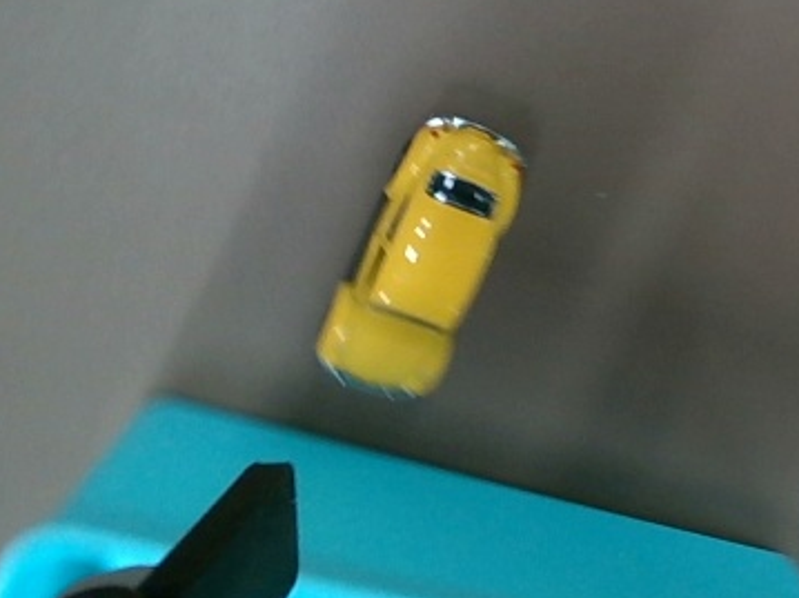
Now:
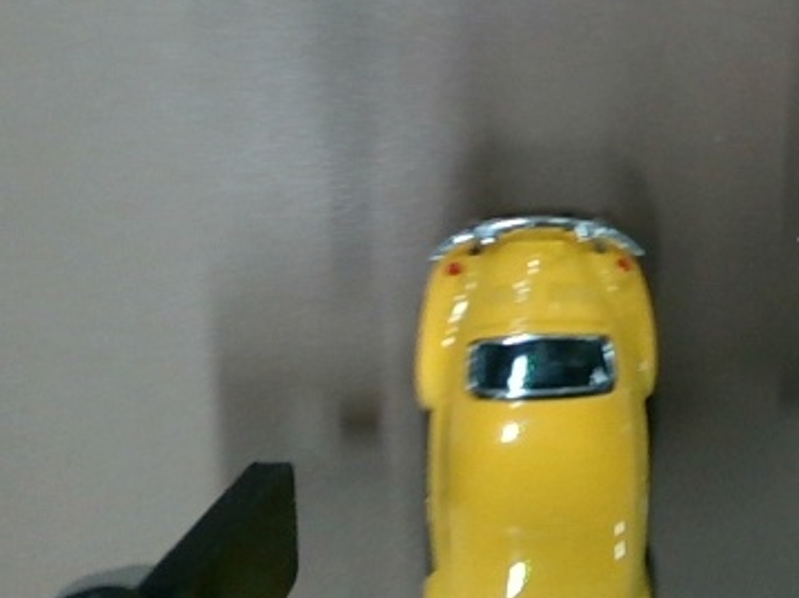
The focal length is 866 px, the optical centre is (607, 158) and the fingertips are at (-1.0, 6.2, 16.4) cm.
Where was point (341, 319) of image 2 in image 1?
[366, 124]
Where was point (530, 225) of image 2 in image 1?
[476, 128]
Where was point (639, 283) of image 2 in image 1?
[518, 179]
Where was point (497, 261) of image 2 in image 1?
[455, 138]
